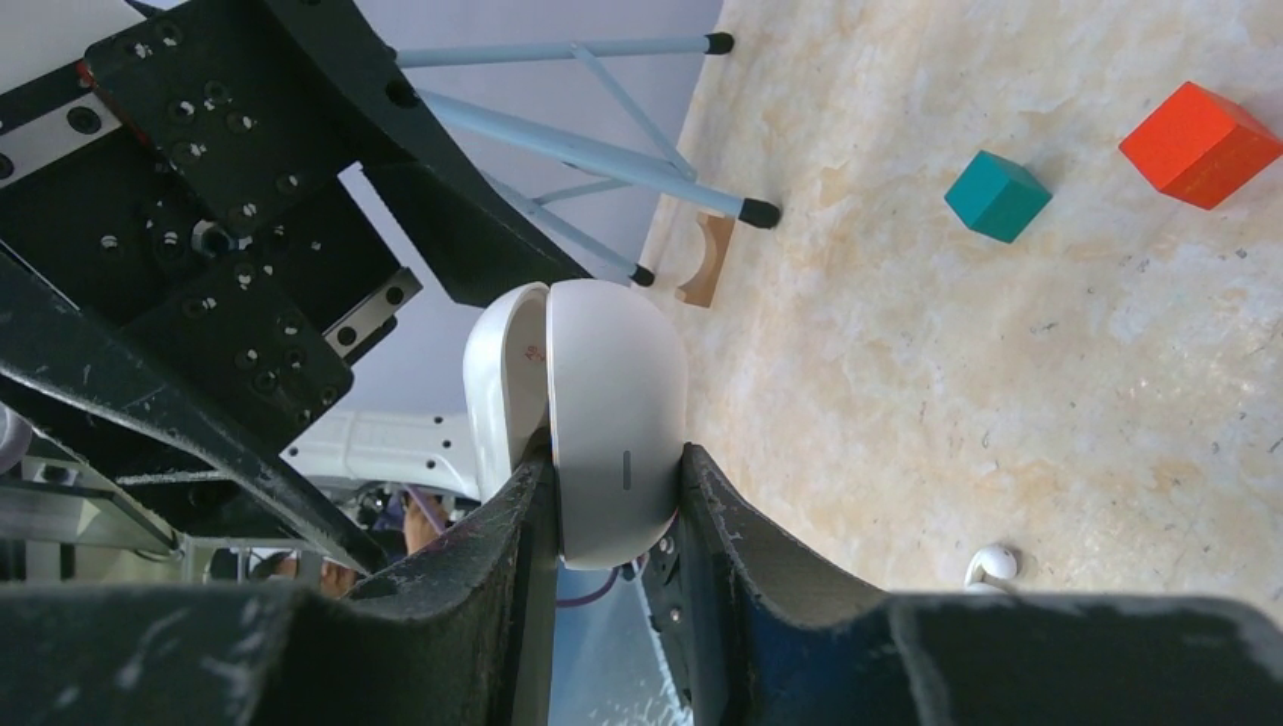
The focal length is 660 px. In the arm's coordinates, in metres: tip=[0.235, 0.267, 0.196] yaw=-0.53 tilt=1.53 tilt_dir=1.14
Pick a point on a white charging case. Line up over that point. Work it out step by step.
White charging case: pixel (607, 394)
Spot straight below the gripper: (624, 457)
Gap right in the image ≈ 0.032 m (measured in the arm's xy plane; from this camera angle, the point appears left of the landing spot)
Gap up in the image ≈ -0.005 m (measured in the arm's xy plane; from this camera angle, the point appears above the landing spot)
Image right, in the arm's axes = (cos(yaw), sin(yaw)) = (cos(-0.53), sin(-0.53)) = (0.863, -0.506)
Image up, in the arm's axes = (-sin(yaw), cos(yaw)) = (0.506, 0.863)
Move = gap right × image right + gap up × image up = 0.032 × (0.863, -0.506) + (-0.005) × (0.506, 0.863) = (0.025, -0.021) m
Goal = tip + move = (0.235, 0.267) + (0.025, -0.021) = (0.260, 0.246) m
Length of the move = √(0.025² + (-0.021)²) = 0.033 m
Lined up before moving (within 0.02 m)? 0.033 ≥ 0.02, so no
